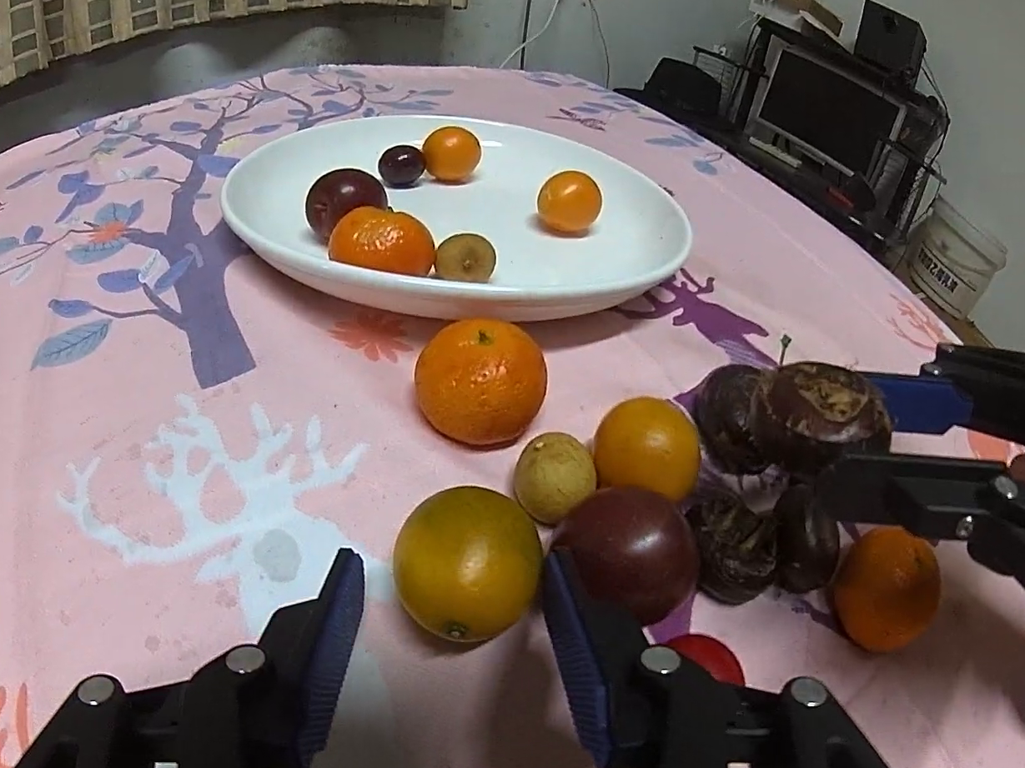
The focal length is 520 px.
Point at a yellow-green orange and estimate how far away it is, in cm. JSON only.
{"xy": [469, 562], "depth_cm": 11.0}
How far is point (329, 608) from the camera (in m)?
0.10
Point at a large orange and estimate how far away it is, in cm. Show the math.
Pixel: (480, 381)
Endpoints: (414, 383), (548, 383)
Size in pixels = 548 - 414 = 134 px
True size ≈ 4.4 cm
Depth = focal length * true size / size in pixels = 520 * 4.4 / 134 = 17.1 cm
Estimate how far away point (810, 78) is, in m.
0.92
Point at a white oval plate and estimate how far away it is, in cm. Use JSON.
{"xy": [634, 279], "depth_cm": 18.7}
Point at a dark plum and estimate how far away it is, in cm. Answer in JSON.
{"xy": [629, 550], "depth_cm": 11.4}
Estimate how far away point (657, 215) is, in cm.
27.1
